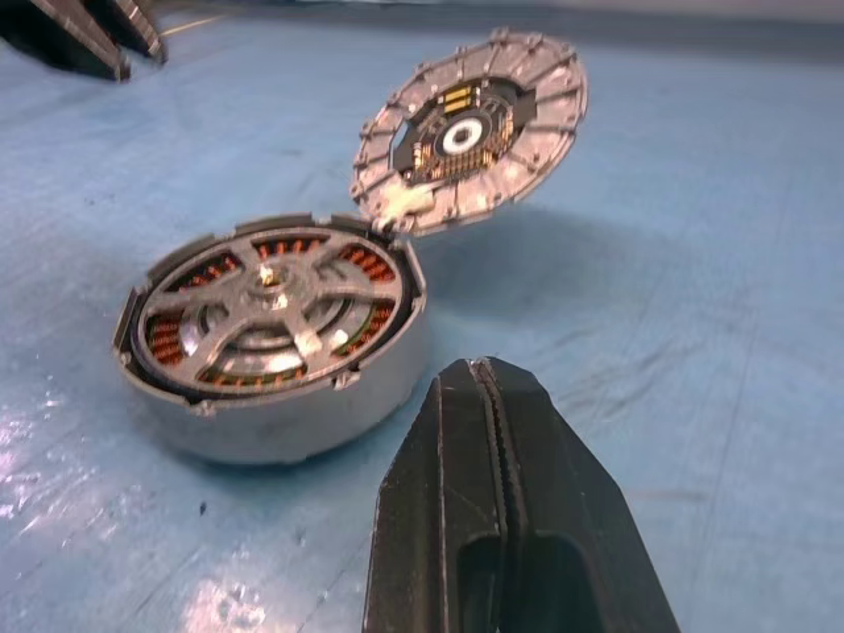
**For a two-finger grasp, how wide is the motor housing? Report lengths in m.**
0.087 m.

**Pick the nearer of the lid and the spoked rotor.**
The spoked rotor.

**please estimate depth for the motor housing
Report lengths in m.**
0.140 m.

